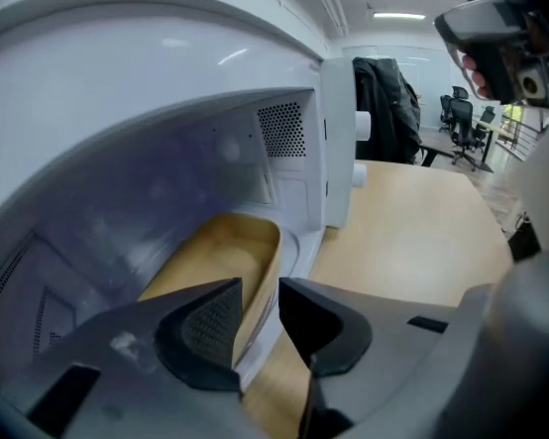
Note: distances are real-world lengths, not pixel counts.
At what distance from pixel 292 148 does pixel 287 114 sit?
0.117ft

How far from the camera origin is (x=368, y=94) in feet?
1.518

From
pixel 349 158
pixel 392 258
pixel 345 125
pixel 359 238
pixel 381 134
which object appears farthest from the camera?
pixel 381 134

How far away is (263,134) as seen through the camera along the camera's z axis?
15.2 centimetres

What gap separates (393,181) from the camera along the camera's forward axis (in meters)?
0.333

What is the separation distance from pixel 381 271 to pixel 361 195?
0.182 metres

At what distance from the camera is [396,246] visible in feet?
0.708

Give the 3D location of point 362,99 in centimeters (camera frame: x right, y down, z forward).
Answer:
(39.4, -50.4, 48.7)

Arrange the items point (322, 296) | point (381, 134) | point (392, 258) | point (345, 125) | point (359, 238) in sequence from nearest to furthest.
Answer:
point (322, 296) → point (345, 125) → point (392, 258) → point (359, 238) → point (381, 134)

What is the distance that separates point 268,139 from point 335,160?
0.279 ft

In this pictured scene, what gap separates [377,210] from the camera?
27.9cm

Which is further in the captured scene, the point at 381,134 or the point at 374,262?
the point at 381,134

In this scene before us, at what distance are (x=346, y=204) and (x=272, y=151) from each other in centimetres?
13.0

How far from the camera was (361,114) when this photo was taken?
0.149 metres

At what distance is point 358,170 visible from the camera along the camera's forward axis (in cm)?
20.2

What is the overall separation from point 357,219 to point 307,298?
0.251m

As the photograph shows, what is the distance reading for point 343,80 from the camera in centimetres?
10.7

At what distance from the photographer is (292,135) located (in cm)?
13.9

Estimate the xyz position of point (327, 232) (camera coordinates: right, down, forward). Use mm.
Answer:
(96, 24, 267)

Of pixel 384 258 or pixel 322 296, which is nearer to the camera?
pixel 322 296

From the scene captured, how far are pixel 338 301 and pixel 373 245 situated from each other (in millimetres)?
212

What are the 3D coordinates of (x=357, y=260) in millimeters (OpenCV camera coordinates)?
(129, 65, 220)

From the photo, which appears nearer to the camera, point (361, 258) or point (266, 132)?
point (266, 132)
